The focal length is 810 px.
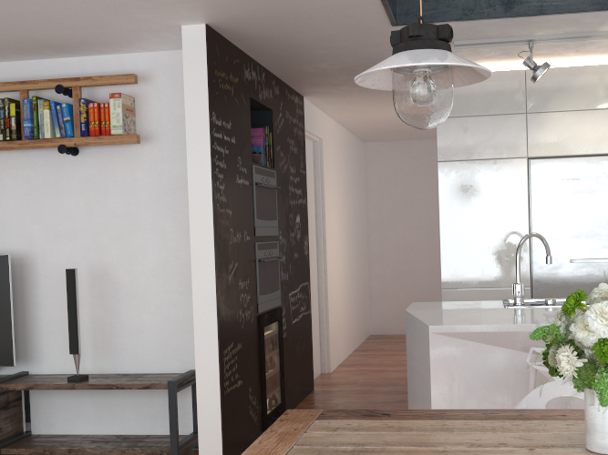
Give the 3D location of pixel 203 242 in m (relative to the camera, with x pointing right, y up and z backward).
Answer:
(-0.55, -0.08, -4.53)

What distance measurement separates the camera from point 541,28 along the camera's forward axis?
4751 millimetres

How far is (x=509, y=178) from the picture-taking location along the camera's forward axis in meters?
5.64

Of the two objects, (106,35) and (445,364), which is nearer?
(445,364)

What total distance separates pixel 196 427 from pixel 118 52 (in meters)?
2.40

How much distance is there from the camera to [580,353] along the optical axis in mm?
2065

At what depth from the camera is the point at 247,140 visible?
17.1 ft

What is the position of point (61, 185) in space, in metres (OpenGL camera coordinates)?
(-1.54, 0.27, -5.30)

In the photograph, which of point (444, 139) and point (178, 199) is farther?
point (444, 139)

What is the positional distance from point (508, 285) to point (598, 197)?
875 millimetres

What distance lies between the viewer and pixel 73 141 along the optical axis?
16.8ft

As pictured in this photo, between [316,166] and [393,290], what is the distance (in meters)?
3.21

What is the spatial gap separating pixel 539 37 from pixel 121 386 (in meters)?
3.29

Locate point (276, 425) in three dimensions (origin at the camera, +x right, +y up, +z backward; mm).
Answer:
(-86, -624, -2532)

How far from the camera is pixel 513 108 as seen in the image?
222 inches

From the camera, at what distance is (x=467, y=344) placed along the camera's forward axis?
152 inches

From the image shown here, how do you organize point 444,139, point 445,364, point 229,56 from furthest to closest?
point 444,139
point 229,56
point 445,364

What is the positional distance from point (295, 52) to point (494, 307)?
2114 mm

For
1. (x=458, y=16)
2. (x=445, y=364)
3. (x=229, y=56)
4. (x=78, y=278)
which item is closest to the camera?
(x=445, y=364)

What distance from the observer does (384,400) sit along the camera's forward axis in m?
6.30

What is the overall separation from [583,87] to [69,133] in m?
3.42

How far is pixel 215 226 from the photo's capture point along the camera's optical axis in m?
4.53

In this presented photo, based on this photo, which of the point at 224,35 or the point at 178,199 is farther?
the point at 178,199
